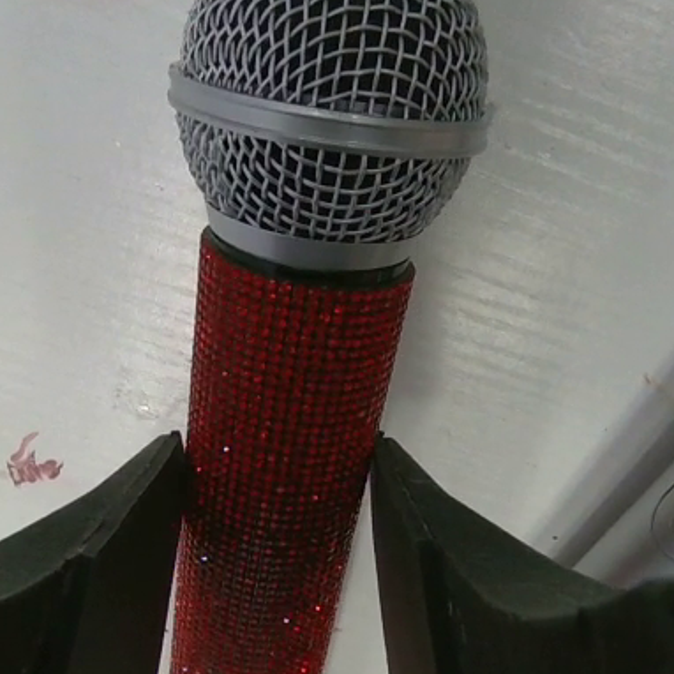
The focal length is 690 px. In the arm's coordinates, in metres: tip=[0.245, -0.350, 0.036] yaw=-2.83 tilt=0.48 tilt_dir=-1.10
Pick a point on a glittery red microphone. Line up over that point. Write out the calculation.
Glittery red microphone: at (288, 390)
Where the gripper would land: (278, 450)
Gap right in the image ~ 0.005 m
Gap up in the image ~ 0.025 m
Image right, in the arm's axes = (cos(yaw), sin(yaw)) = (cos(-2.83), sin(-2.83)) = (-0.952, -0.307)
Image up, in the arm's axes = (-sin(yaw), cos(yaw)) = (0.307, -0.952)
Move = gap right * image right + gap up * image up = 0.005 * (-0.952, -0.307) + 0.025 * (0.307, -0.952) = (0.003, -0.025) m
Target = tip + move = (0.245, -0.350) + (0.003, -0.025) = (0.248, -0.375) m
Length of the move = sqrt(0.003**2 + (-0.025)**2) = 0.025 m
Lined up to begin with (within 0.02 m)? 0.025 >= 0.02, so no
